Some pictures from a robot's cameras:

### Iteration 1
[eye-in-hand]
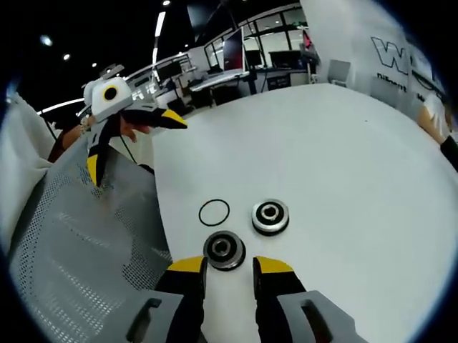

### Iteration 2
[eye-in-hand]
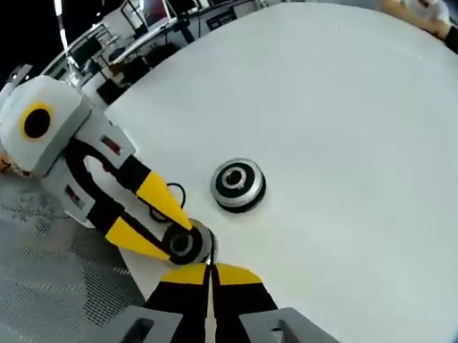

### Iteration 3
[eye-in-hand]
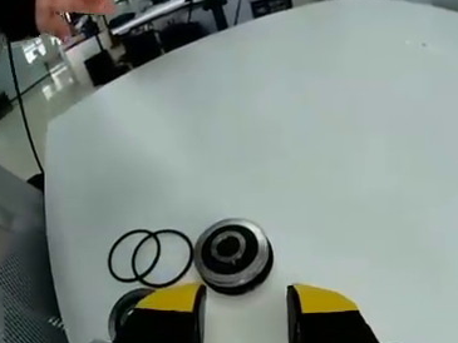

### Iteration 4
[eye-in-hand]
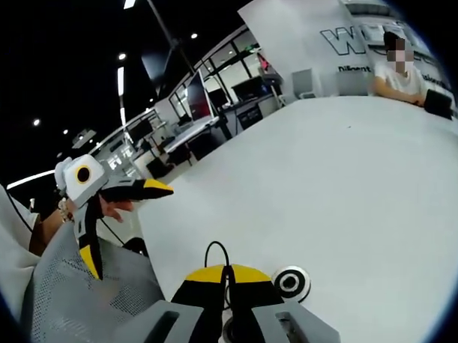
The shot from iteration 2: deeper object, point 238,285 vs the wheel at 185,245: The wheel at 185,245
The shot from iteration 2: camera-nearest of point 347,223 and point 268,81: Point 347,223
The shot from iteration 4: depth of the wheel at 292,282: 11.5 centimeters
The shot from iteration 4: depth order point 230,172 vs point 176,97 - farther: Point 176,97
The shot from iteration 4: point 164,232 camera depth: 30.9 centimeters
